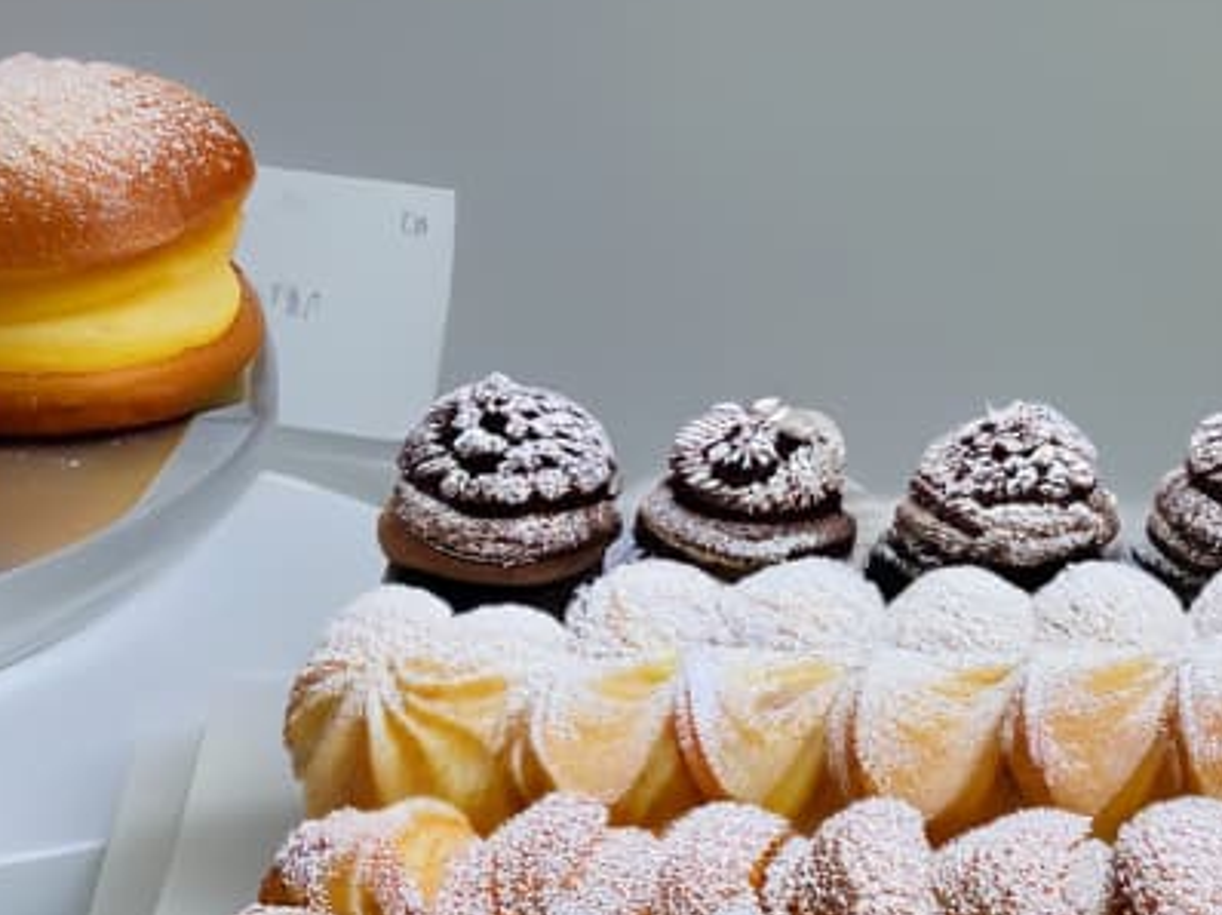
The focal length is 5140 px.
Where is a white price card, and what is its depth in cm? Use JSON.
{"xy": [351, 296], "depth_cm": 85.7}
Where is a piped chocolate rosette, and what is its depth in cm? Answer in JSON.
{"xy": [1002, 502], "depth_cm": 71.0}
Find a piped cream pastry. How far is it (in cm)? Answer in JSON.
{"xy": [1195, 698], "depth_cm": 66.7}
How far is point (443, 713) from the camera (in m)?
0.667
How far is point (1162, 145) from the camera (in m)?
0.990
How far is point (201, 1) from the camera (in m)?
1.009
